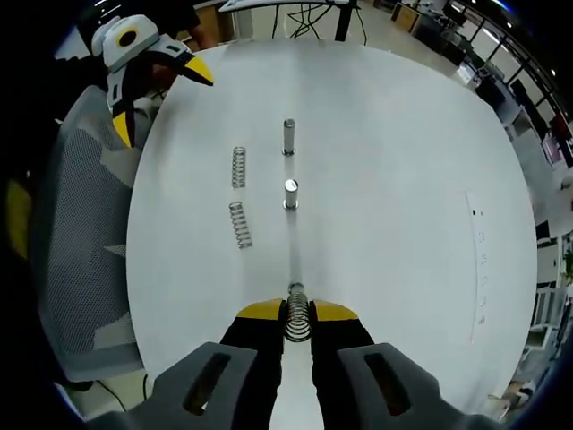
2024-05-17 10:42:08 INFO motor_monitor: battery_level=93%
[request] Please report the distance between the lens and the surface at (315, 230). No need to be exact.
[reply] Approx. 21 centimetres
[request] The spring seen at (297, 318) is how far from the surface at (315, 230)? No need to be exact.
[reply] Approx. 12 centimetres
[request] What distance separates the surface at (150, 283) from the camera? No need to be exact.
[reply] Approx. 19 centimetres
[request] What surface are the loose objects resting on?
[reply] They are on a white tabletop.
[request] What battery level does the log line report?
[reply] 93%
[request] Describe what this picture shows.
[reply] A wide-angle view from a gripper shows its jaws around a coiled spring over a table with other springs and upright metal pegs, while another gripper is visible at the upper left.
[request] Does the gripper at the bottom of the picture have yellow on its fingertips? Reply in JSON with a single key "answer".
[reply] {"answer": "yes"}
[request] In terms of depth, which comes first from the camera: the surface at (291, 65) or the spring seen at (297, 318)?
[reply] The spring seen at (297, 318)
